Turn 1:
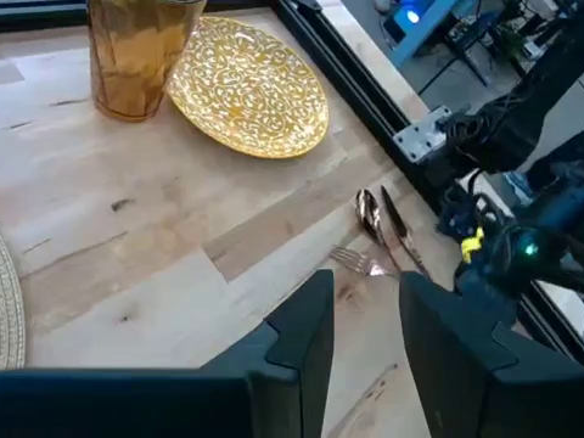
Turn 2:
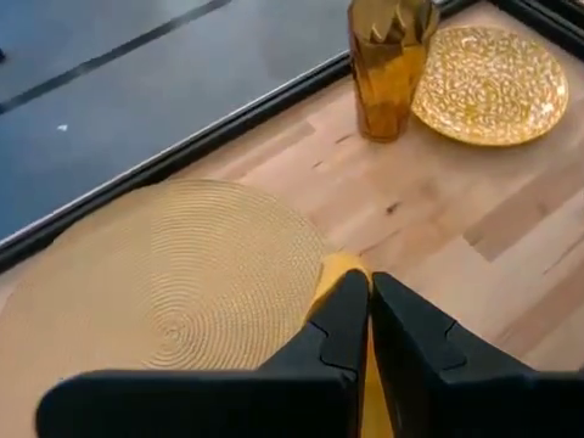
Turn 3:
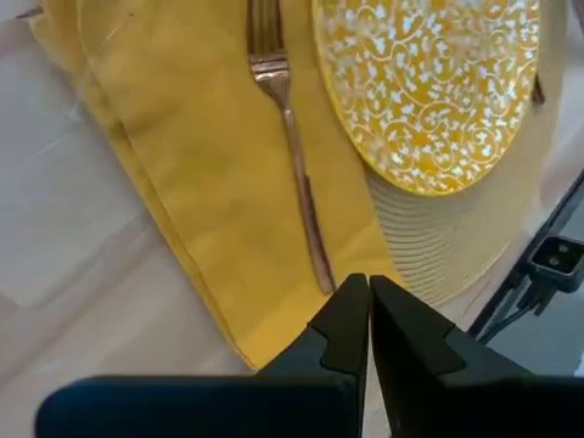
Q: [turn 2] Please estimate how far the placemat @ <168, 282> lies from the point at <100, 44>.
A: ~204.4 cm
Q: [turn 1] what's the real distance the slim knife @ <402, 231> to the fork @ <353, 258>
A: ~9.9 cm
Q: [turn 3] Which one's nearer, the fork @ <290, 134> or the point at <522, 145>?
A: the fork @ <290, 134>
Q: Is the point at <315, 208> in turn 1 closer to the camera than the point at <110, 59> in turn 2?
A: yes
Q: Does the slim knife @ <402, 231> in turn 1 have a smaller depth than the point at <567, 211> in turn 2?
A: no
